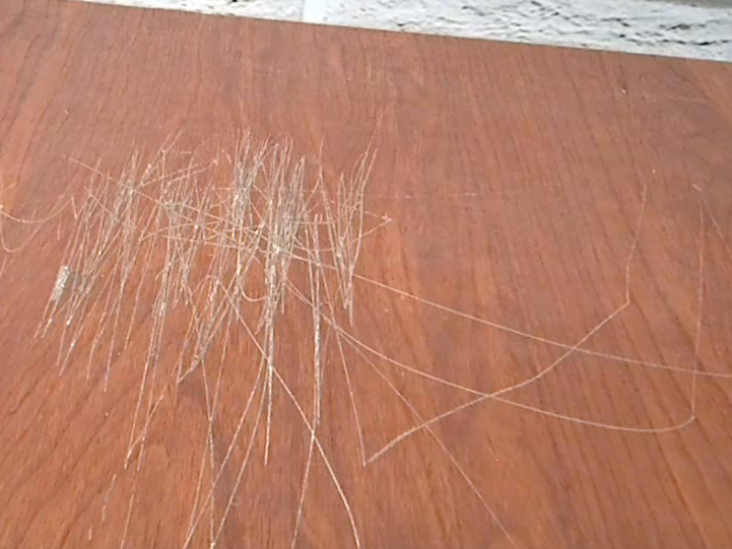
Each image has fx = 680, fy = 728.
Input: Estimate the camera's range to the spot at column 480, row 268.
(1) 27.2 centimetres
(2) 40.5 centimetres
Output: (1)
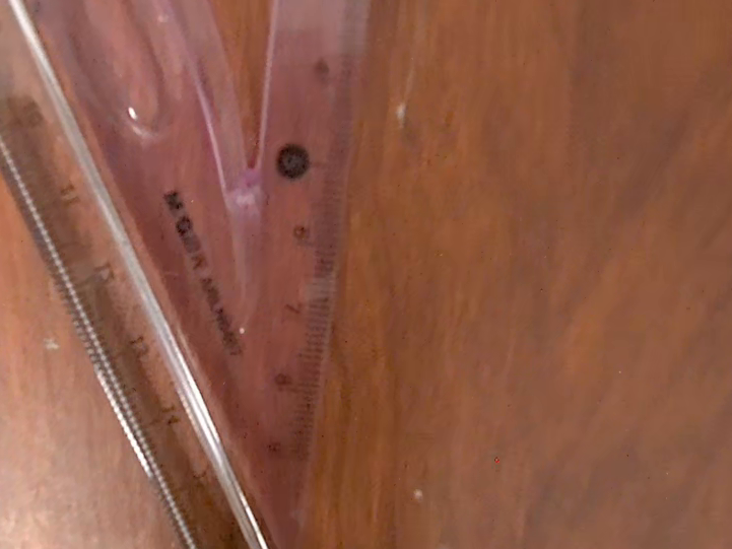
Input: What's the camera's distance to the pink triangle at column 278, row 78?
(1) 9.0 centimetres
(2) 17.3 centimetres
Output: (1)
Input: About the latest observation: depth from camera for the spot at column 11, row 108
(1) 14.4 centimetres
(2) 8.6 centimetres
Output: (2)
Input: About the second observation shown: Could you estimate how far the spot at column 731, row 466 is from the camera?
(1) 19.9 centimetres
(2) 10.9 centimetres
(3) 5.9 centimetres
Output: (2)
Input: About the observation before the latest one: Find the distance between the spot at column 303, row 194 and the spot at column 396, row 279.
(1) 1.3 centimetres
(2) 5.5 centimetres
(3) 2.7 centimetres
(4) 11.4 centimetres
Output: (2)
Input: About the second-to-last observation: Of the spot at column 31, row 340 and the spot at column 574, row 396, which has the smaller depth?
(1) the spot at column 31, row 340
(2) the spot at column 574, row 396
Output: (1)
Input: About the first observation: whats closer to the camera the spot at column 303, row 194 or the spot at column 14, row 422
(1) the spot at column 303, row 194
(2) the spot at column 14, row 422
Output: (2)
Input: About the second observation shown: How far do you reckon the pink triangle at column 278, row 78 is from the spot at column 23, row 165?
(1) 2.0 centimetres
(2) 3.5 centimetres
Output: (2)
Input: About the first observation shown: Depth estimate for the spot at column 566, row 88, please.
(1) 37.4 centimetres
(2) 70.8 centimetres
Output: (1)
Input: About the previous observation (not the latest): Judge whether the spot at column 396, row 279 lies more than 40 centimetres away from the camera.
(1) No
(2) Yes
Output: (1)
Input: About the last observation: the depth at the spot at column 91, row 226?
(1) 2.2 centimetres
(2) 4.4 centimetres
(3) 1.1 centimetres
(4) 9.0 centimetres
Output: (4)
